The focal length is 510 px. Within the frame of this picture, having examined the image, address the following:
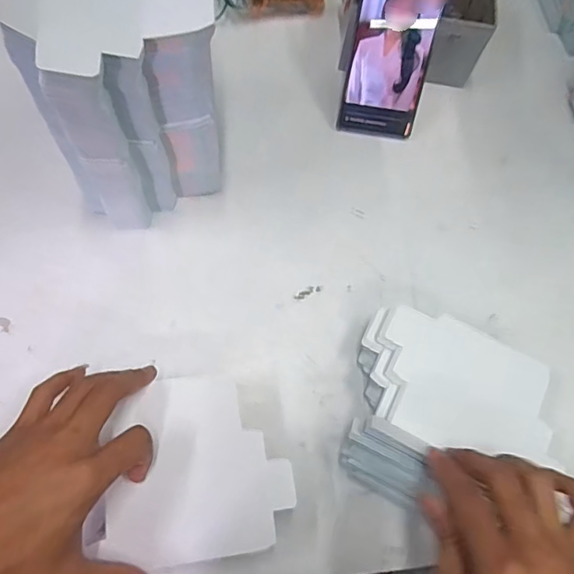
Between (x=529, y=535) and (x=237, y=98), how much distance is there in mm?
459

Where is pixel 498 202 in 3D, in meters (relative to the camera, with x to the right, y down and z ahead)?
(0.213, -0.085, 0.517)

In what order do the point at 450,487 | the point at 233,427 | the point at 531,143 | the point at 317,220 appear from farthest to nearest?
the point at 531,143 > the point at 317,220 > the point at 233,427 > the point at 450,487

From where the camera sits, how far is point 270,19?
22.63 inches

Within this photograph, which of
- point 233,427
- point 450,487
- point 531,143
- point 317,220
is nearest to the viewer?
point 450,487

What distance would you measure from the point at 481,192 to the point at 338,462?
0.998 feet

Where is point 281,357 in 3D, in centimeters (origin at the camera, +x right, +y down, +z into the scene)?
(-0.5, 6.2, 44.0)

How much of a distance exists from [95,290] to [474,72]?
0.458 meters

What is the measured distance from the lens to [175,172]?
457 mm

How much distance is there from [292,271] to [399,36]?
242 millimetres

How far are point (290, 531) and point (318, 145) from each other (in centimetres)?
36.2

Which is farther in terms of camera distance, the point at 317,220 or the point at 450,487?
the point at 317,220

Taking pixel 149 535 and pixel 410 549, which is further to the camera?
pixel 410 549

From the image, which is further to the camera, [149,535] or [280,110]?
[280,110]

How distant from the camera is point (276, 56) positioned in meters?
0.563

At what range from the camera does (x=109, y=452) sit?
0.307 m

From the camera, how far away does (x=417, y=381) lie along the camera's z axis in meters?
0.417

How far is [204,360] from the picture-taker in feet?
1.427

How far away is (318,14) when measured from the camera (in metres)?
0.579

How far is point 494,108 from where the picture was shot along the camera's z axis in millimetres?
555

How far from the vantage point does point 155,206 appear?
47.5 cm

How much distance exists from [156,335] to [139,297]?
0.129ft

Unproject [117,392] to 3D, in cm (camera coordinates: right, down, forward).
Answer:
(-11.6, 7.2, 33.9)
